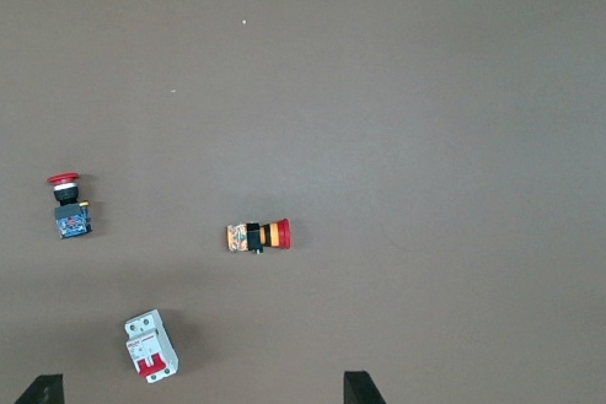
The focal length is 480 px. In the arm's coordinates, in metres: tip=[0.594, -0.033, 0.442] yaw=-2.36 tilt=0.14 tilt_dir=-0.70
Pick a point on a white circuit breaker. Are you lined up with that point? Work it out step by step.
White circuit breaker: at (151, 353)
Spot straight below the gripper: (228, 264)
Error right in the picture ≈ -0.088 m
Error up in the picture ≈ -0.094 m
Picture right, in the arm's axes = (cos(yaw), sin(yaw)) = (cos(-2.36), sin(-2.36)) = (-0.710, -0.704)
Picture up, in the arm's axes = (-sin(yaw), cos(yaw)) = (0.704, -0.710)
Move = error right · picture right + error up · picture up = -0.088 · (-0.710, -0.704) + (-0.094) · (0.704, -0.710) = (-0.004, 0.129) m
Target = tip + move = (0.594, -0.033) + (-0.004, 0.129) = (0.590, 0.096) m
Length of the move = √((-0.004)² + 0.129²) = 0.129 m
Lined up (within 0.02 m)? 0.129 ≥ 0.02, so no
